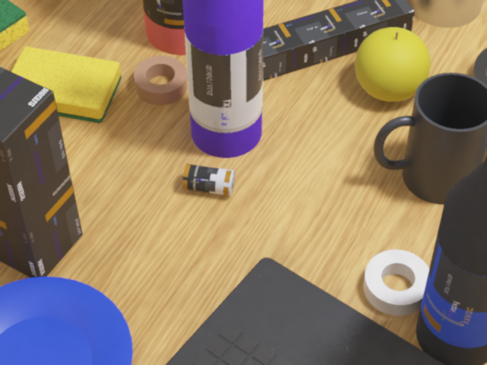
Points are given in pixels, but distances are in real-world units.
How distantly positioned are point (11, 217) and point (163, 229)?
0.554 feet

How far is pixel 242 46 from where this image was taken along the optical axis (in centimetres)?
100.6

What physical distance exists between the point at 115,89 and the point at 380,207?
0.323 m

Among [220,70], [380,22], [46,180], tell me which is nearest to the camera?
[46,180]

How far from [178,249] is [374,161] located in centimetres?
23.0

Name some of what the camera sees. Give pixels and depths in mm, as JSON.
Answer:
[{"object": "sponge", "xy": [72, 81], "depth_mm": 1161}, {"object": "mug", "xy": [436, 144], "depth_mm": 1019}]

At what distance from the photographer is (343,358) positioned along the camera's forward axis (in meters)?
0.960

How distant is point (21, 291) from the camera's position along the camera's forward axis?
3.300 feet

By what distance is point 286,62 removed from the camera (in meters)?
1.187

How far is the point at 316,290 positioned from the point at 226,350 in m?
0.106

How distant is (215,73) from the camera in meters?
1.028

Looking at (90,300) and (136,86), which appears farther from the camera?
(136,86)

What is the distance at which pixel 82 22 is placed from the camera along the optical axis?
49.51 inches

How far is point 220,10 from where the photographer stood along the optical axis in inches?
38.31

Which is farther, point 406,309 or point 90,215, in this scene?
point 90,215

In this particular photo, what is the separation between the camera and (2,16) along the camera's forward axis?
1220mm

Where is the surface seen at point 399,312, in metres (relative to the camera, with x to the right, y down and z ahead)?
(0.145, 0.121, 0.997)

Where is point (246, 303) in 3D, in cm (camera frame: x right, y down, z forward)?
(0.3, 11.2, 99.8)
